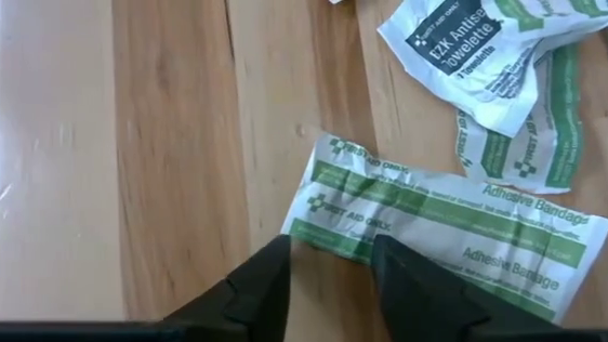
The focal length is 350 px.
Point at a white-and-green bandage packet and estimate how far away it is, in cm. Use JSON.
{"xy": [443, 234], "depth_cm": 8.7}
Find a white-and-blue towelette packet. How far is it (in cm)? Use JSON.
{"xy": [464, 49], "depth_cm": 9.0}
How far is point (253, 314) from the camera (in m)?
0.061
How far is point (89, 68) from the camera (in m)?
0.096
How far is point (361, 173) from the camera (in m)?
0.087
